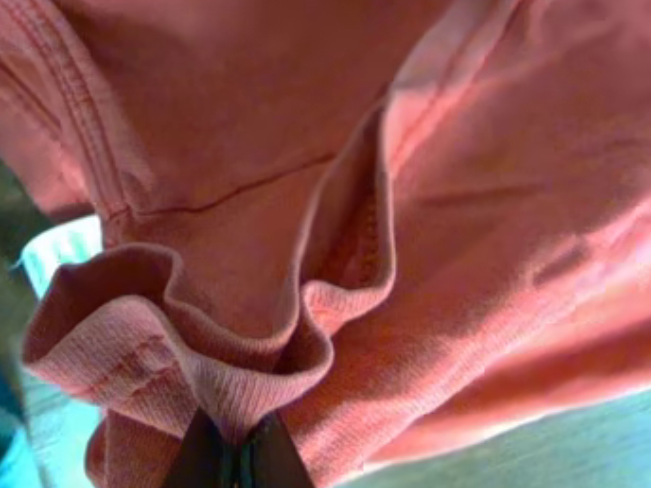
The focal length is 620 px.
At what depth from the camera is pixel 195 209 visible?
19.6 cm

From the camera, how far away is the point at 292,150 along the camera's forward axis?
20.0 cm

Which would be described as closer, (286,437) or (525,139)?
(286,437)

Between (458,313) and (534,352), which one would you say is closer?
(458,313)

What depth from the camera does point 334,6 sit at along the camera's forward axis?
7.63 inches

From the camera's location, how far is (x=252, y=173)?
0.199 m

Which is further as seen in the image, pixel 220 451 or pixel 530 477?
pixel 530 477

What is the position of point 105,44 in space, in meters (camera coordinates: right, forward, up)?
(-0.069, 0.183, 0.063)

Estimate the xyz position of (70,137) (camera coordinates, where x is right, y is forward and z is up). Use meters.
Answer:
(-0.080, 0.184, 0.034)

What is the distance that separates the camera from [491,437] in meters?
0.283

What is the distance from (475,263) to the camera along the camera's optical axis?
7.59 inches

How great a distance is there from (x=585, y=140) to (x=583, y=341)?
89mm

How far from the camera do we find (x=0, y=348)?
0.236 metres

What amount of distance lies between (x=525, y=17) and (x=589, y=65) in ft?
0.084

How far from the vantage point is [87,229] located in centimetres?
20.4

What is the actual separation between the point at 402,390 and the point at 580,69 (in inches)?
4.53

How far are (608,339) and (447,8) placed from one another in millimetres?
144

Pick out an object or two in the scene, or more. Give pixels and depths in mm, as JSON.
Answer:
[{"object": "T-shirt", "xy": [545, 116], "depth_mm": 201}]
